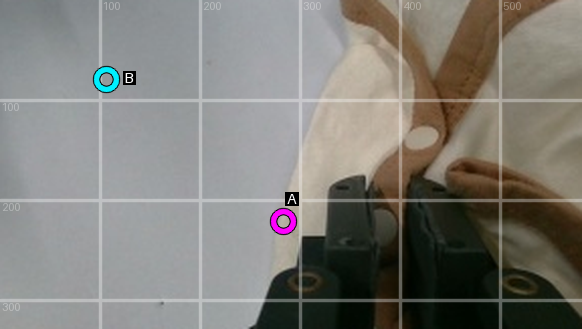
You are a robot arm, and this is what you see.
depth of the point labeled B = 14.8 cm
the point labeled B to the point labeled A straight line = 7.8 cm
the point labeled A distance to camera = 11.3 cm
